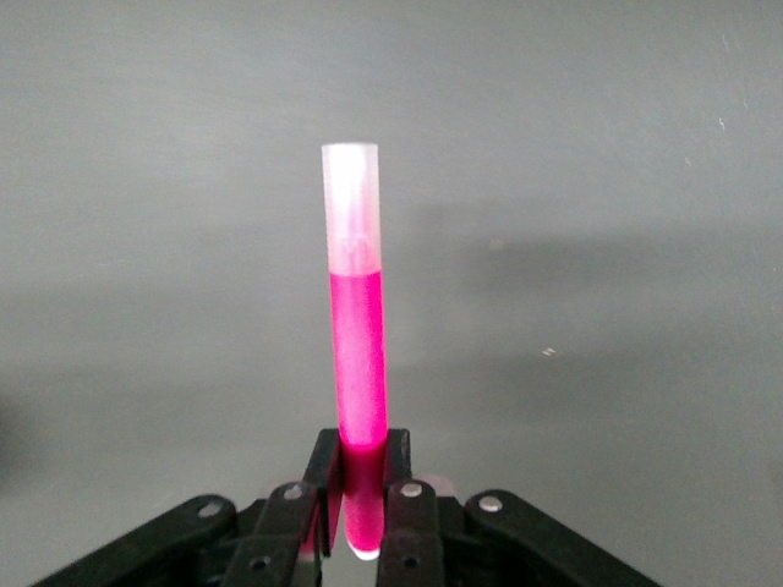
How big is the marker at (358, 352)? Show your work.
Real size ≈ 12.6 cm
Endpoints: (349, 144), (367, 557)
Size in the image = √((367 - 349)² + (557 - 144)²) = 413 px
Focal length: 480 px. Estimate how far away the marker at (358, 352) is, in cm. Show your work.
Depth = focal length × real size / size in the image = 480 × 12.6 / 413 = 14.6 cm
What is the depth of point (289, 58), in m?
0.251
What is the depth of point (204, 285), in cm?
28.1
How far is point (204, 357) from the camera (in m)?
0.292
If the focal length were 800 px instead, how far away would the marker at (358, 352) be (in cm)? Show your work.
Depth = focal length × real size / size in the image = 800 × 12.6 / 413 = 24.4 cm
